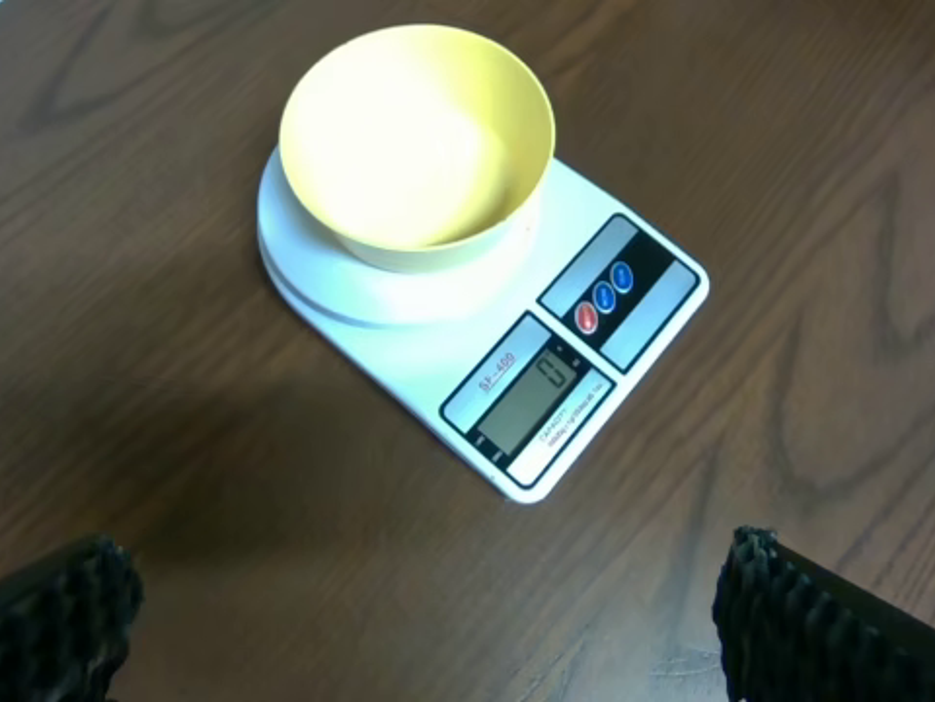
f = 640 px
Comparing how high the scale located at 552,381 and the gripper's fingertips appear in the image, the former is higher.
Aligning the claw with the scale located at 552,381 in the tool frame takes 5.7 cm right and 7.1 cm down.
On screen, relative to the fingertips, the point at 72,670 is lower.
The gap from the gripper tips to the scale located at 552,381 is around 21.1 cm.
